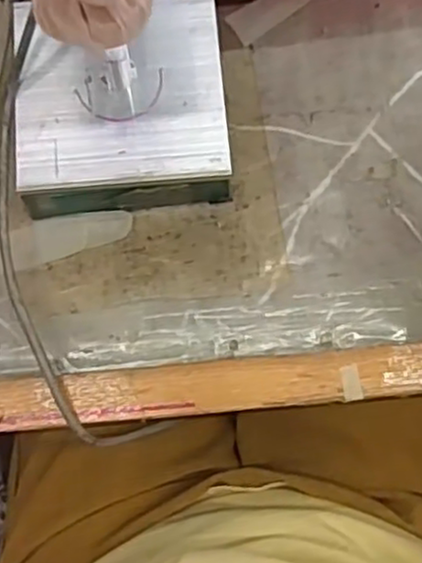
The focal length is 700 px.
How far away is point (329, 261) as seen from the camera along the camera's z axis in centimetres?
43.3

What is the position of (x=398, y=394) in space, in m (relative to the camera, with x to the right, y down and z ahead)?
(0.106, 0.063, 0.398)

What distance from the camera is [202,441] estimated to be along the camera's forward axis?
1.713ft

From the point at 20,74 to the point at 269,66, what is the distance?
0.163 metres

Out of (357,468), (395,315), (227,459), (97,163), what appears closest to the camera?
(97,163)

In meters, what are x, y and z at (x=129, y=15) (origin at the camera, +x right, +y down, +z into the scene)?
(-0.036, -0.117, 0.298)

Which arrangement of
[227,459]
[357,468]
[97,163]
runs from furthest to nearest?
[227,459]
[357,468]
[97,163]

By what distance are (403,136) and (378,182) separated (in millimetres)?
38

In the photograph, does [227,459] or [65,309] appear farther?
[227,459]

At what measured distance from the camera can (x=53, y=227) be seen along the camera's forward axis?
43.0 cm

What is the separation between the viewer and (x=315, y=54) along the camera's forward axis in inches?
17.96

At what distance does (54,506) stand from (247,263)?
21.5 centimetres

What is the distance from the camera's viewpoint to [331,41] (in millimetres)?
458

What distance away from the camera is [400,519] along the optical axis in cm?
44.3

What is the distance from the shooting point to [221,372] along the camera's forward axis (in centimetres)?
39.9

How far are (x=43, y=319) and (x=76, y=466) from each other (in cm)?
12.1

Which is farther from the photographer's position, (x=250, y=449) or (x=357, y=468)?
(x=250, y=449)

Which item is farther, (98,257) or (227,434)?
(227,434)

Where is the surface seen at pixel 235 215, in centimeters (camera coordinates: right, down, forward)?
(1.6, -4.2, 43.6)

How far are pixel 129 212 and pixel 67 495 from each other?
0.199 m

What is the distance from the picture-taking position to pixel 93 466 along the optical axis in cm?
48.1

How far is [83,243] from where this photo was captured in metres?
0.431

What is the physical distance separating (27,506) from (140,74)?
0.307m
